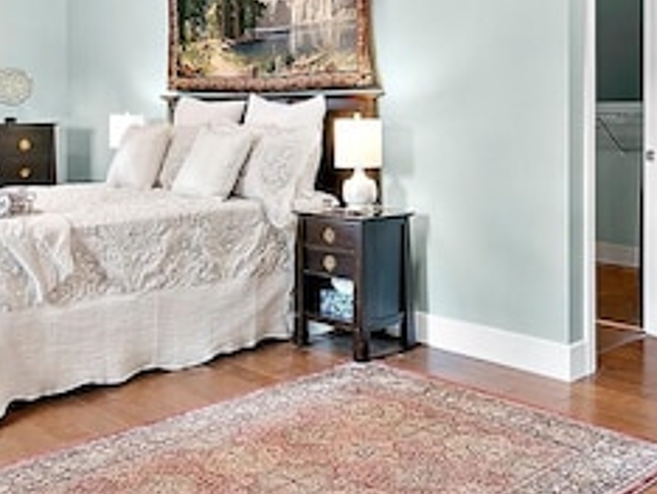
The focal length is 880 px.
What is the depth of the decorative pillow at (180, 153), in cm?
505.1
